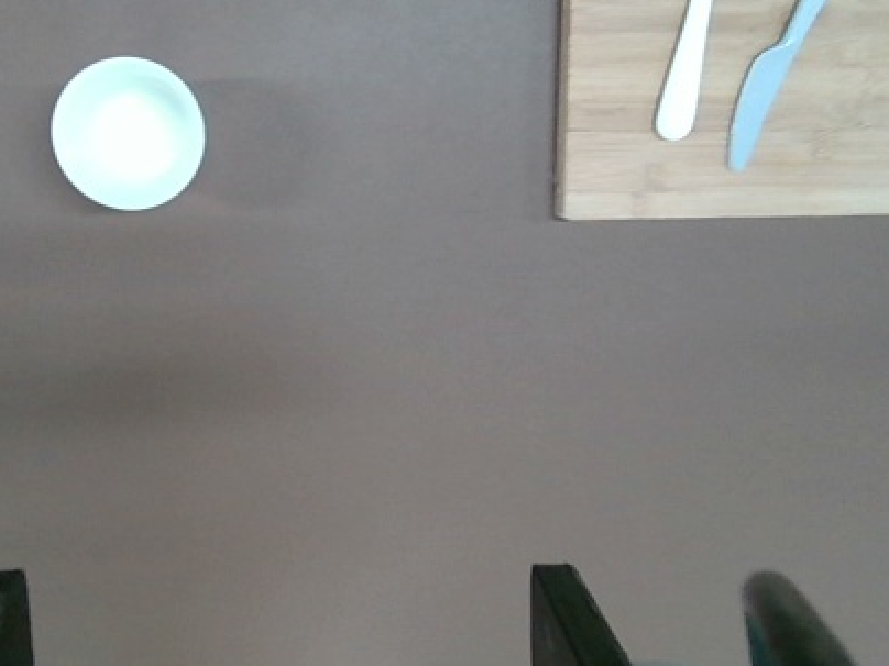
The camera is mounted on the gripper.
Could you work out the full three-part move from my fingertips to the cutting board at (639,3)?
Options: right 19 centimeters, up 18 centimeters, forward 36 centimeters | left 19 centimeters, down 18 centimeters, forward 36 centimeters | right 19 centimeters, down 18 centimeters, forward 36 centimeters | left 19 centimeters, up 18 centimeters, forward 36 centimeters
Answer:
right 19 centimeters, up 18 centimeters, forward 36 centimeters
